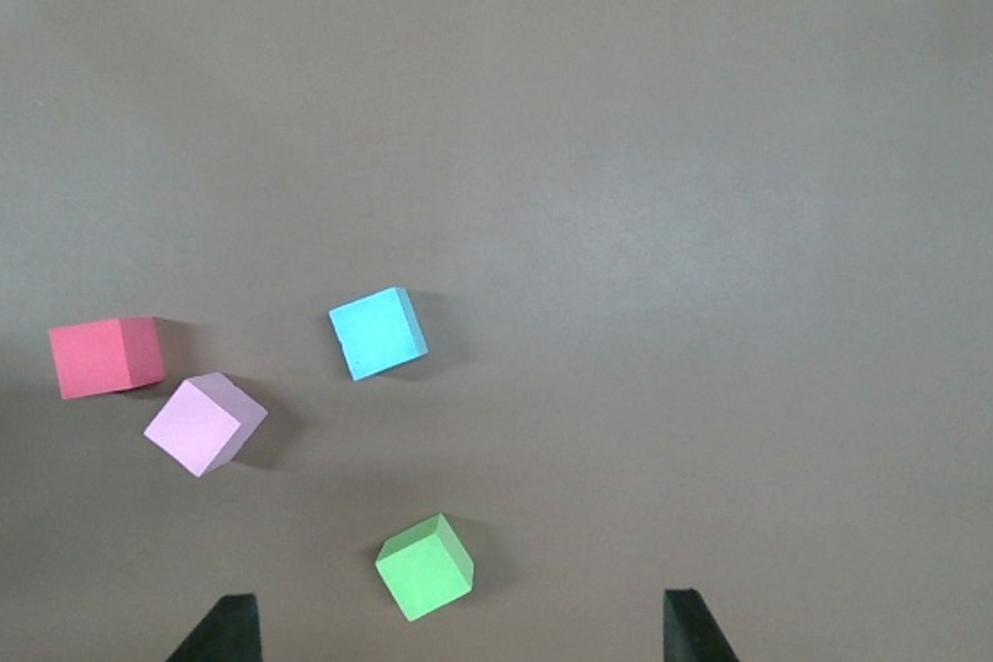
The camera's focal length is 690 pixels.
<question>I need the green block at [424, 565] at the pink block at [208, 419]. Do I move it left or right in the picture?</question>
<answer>left</answer>
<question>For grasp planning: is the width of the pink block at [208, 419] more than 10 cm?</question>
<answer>no</answer>
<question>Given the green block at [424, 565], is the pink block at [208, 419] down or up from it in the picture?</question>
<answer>up</answer>
